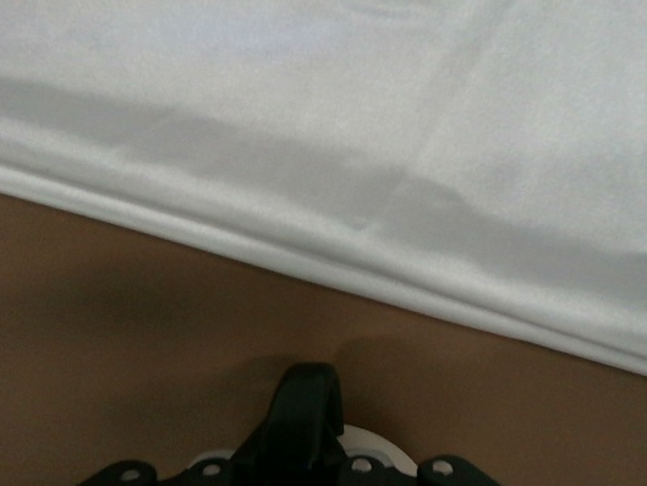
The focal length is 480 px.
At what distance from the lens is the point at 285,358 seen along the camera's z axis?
187 millimetres

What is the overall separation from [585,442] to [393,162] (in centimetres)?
13.1

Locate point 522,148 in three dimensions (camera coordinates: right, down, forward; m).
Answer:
(0.071, -0.033, 0.168)

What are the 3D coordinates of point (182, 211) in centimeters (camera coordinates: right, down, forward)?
(-5.3, -1.2, 18.0)

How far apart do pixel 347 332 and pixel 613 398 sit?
0.104 m

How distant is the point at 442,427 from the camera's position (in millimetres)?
185

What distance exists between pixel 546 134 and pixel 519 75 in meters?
0.023

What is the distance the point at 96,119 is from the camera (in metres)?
0.180

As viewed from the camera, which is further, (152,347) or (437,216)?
(152,347)

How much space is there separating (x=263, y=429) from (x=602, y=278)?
13.0 centimetres

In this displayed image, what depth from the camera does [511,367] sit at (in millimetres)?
179

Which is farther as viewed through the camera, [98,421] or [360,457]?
[98,421]

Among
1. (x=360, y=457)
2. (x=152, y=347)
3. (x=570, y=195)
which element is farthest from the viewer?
(x=152, y=347)

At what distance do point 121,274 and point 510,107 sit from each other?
161 millimetres

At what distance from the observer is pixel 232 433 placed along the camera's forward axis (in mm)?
136

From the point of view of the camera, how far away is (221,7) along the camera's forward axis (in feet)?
0.571

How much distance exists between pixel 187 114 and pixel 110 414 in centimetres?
12.8

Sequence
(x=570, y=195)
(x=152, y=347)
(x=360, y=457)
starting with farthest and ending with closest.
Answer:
(x=152, y=347) > (x=570, y=195) > (x=360, y=457)

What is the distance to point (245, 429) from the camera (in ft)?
0.634

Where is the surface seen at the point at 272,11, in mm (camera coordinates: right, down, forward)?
(-19, -83, 172)

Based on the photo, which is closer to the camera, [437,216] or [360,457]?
[360,457]

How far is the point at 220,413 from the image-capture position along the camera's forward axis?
193mm

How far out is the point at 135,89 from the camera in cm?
17.8
